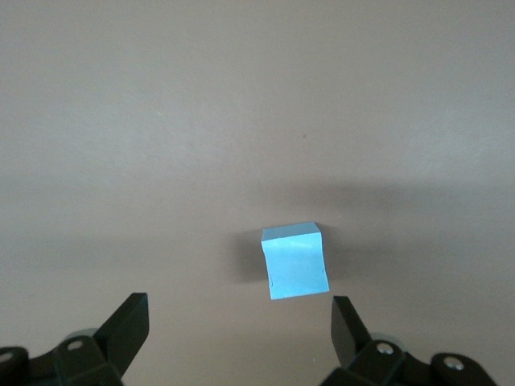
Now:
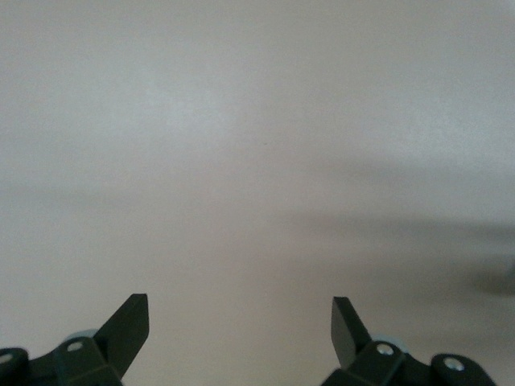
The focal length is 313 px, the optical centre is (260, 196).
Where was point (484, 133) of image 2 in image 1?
out of view
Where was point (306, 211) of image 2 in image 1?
[372, 230]
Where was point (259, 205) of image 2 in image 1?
[301, 225]
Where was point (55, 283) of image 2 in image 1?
out of view
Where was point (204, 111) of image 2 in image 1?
[215, 89]
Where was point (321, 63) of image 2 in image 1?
[383, 12]
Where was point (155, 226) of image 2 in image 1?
[146, 265]
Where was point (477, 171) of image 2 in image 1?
out of view
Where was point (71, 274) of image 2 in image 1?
hidden
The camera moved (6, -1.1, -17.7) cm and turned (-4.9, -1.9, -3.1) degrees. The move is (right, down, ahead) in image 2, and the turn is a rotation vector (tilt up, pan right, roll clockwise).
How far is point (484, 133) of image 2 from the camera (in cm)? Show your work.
Same point in image 1: out of view, so can't triangulate
Depth ≈ 49.8 cm
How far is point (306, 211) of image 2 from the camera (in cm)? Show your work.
Same point in image 1: (372, 230)
Lens distortion: small
Corrected for the turn = (372, 230) rotated by (4.9, 1.9, 3.1) degrees = (382, 210)
Shift in x = 382 - 306 = 76 px
Pixels from centre = 382 - 260 = 122 px
Depth = (focal length × move right - pixels from centre × move ahead) / shift = (313 × 6 - 122 × (-17.7)) / 76 = (1878 - (-2159.4)) / 76 = 4037.4 / 76 = 53.1 cm
